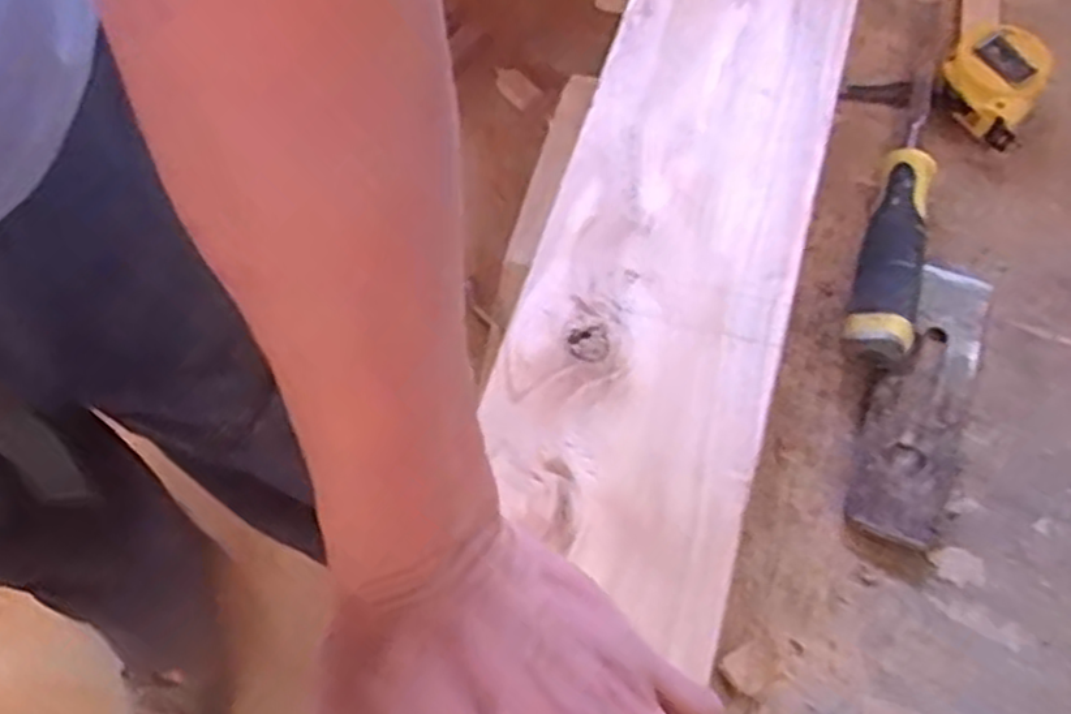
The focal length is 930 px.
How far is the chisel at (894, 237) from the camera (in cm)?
50.8
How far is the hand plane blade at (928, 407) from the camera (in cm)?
46.1
